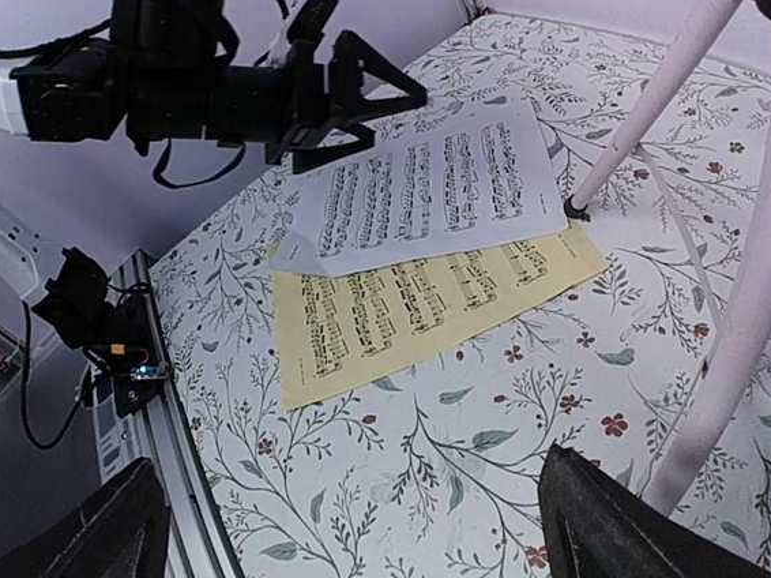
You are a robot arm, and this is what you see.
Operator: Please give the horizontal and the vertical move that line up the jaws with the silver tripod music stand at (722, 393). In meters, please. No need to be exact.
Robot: 0.10 meters right / 0.01 meters up
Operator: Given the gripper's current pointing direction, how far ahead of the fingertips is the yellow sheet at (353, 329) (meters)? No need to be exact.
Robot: About 0.28 meters
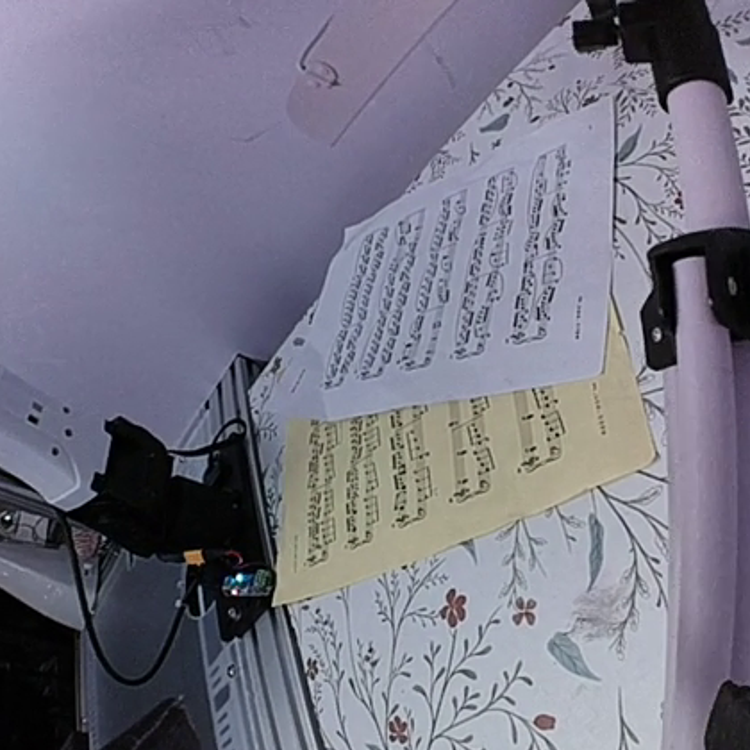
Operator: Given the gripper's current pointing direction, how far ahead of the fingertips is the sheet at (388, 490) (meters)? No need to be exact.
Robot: About 0.26 meters
